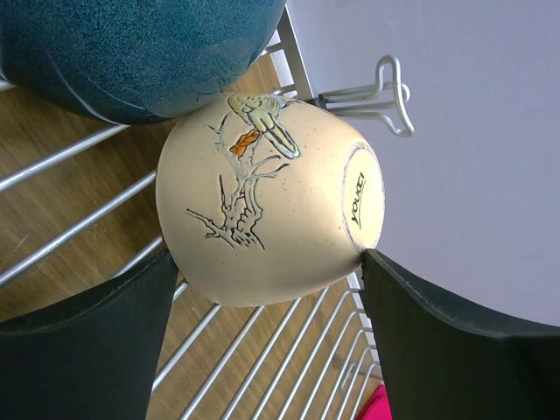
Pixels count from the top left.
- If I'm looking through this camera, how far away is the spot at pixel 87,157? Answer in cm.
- Approx. 15.6 cm
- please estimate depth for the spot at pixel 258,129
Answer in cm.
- Approx. 12.2 cm
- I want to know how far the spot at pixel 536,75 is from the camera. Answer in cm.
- Approx. 23.6 cm
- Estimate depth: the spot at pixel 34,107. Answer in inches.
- Approx. 5.5 in
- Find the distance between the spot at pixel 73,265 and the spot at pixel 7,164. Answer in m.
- Approx. 0.048 m
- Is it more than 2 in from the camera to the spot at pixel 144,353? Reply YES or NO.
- YES
